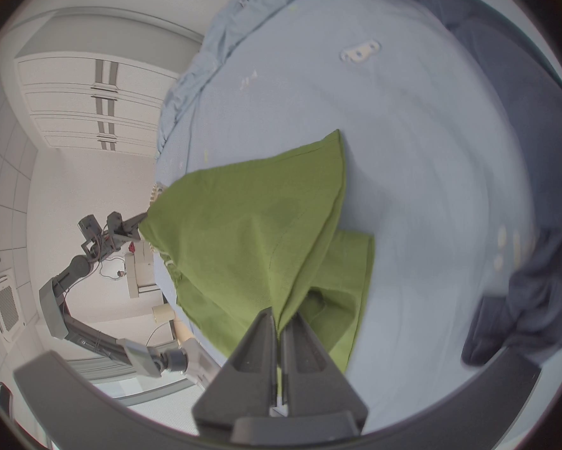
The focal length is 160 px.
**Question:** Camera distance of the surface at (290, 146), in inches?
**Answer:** 7.8 in

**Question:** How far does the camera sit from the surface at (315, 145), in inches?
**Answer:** 6.7 in

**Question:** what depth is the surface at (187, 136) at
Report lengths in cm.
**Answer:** 49.9 cm

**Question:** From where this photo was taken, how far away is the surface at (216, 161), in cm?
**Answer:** 33.1 cm

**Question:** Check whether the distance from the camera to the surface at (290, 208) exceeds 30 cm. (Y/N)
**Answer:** N

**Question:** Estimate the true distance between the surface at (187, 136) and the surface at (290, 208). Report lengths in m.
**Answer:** 0.574 m

